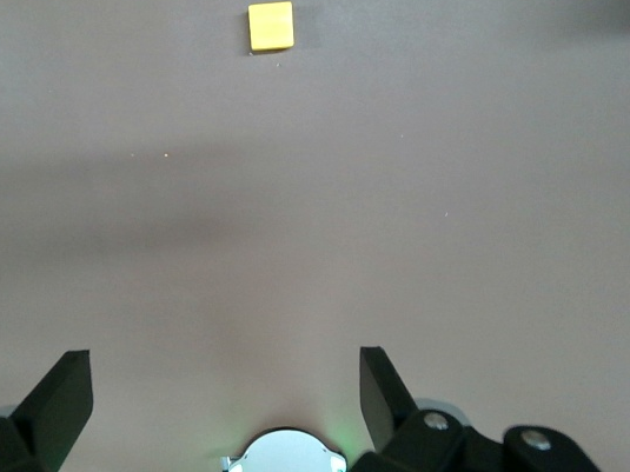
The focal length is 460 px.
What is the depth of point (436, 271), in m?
0.649
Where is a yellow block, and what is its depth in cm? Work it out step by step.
Location: (270, 19)
Opposite edges: (270, 2), (273, 48)
Span in pixels = sqrt((273 - 270)^2 + (48 - 2)^2) = 46 px
Real span ≈ 5.1 cm
Distance = focal length * real span / span in pixels = 460 * 5.1 / 46 = 51.0 cm
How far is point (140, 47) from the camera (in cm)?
57.9
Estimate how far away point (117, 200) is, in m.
0.630
